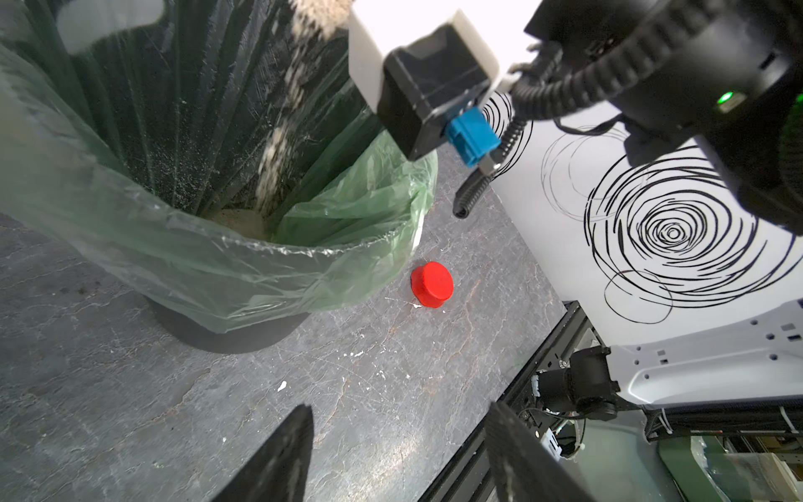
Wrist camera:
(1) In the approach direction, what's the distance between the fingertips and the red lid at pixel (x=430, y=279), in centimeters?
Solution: Approx. 33 cm.
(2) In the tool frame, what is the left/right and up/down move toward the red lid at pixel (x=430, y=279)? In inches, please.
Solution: Move the gripper 2 in right and 6 in down.
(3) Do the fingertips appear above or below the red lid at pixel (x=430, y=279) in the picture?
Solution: The fingertips appear below the red lid at pixel (x=430, y=279) in the picture.
